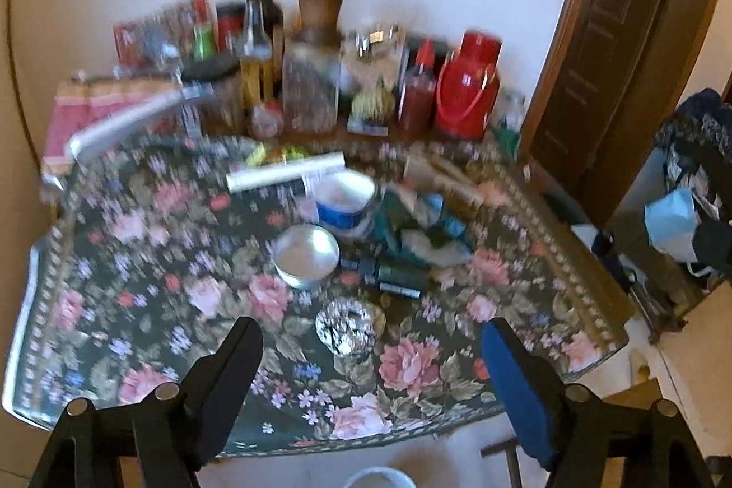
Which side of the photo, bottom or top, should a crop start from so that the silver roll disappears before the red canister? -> Bottom.
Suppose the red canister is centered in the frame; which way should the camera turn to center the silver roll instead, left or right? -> Left.
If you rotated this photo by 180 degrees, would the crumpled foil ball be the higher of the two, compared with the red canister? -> Yes.
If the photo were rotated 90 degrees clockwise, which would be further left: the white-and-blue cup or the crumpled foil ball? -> The crumpled foil ball.
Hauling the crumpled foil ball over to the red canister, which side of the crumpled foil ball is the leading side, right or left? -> Right.
